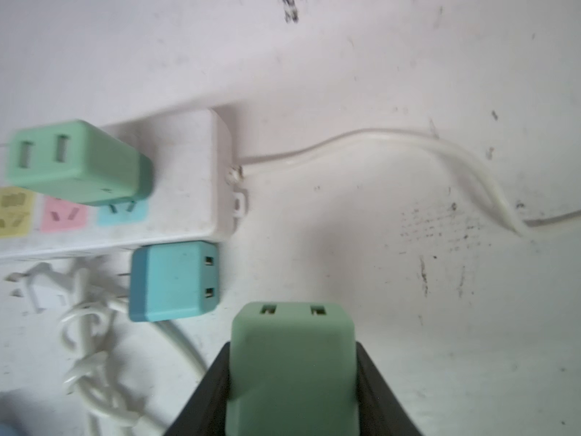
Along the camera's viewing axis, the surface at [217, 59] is 7.9 in out.
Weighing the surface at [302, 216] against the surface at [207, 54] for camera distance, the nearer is the surface at [302, 216].
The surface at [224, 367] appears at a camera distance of 3.1 in.
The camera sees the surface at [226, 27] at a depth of 8.1 in.
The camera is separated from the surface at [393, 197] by 6.2 in.
